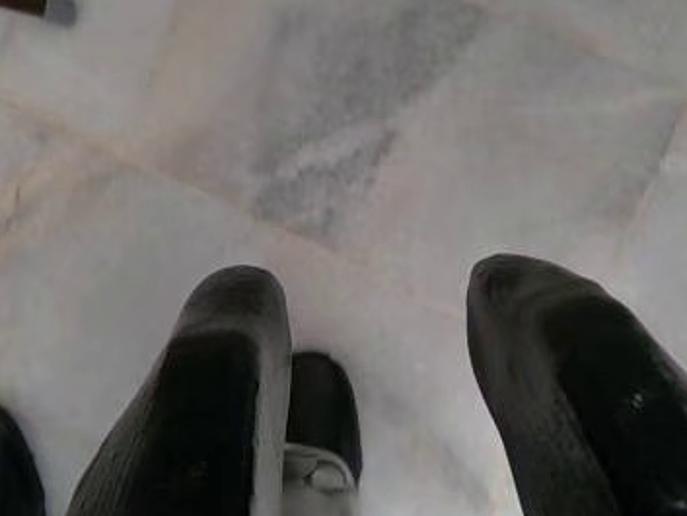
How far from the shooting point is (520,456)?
0.085 meters

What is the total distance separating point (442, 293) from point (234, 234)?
0.589 feet

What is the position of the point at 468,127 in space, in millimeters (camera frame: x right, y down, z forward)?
(104, -109, 666)

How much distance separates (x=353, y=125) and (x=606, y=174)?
0.211 meters

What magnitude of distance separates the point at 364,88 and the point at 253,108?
0.097 meters

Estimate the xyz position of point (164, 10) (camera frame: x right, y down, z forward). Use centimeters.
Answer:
(-16.0, -22.0, 69.1)

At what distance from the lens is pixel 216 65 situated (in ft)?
2.241

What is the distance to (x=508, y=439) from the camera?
9.0cm

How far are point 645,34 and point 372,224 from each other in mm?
279

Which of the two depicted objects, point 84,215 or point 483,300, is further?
point 84,215

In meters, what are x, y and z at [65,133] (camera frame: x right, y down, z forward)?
(-0.246, -0.109, 0.685)

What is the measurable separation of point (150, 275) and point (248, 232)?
90 mm

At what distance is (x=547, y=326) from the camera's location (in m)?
0.078

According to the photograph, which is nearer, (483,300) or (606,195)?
(483,300)

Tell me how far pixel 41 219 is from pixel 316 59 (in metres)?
0.276

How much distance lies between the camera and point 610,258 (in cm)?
65.1

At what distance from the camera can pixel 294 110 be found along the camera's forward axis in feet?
2.215

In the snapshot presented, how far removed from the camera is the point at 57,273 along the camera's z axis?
26.50 inches

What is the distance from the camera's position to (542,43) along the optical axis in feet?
2.193

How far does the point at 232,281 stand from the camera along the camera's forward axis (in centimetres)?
9.2

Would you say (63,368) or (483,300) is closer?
(483,300)
